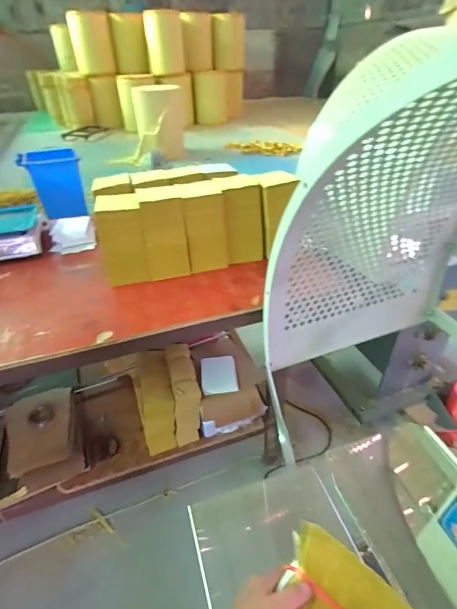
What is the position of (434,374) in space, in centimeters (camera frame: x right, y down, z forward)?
(97.2, 33.1, 163.6)

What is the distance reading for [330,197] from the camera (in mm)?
524

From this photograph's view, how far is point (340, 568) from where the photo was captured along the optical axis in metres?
0.456

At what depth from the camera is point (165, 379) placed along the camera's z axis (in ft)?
3.824

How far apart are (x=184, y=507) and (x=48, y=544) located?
48.0 centimetres

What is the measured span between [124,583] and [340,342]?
1.138 m

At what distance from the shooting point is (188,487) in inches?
53.40

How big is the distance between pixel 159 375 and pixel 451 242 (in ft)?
3.003

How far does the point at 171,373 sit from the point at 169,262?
0.367 m

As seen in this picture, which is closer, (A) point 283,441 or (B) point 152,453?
(A) point 283,441

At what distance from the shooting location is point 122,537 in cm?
126.8

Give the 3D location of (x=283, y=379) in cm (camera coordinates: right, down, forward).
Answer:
(17.6, 23.9, 111.0)

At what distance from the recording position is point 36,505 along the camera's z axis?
105.5cm

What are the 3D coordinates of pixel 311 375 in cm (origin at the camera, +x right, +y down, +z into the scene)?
(39.9, 34.0, 166.5)

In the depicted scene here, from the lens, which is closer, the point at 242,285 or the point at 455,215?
the point at 455,215

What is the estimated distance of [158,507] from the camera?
1.326 m

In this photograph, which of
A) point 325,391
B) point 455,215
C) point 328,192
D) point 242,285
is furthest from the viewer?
point 325,391

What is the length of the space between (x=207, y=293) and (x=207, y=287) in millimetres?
29

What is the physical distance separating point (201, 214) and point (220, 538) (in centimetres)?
120.9

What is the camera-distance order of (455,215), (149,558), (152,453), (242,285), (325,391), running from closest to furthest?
(455,215) → (242,285) → (152,453) → (149,558) → (325,391)

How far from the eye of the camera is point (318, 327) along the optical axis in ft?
2.624

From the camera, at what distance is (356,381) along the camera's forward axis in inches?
68.17
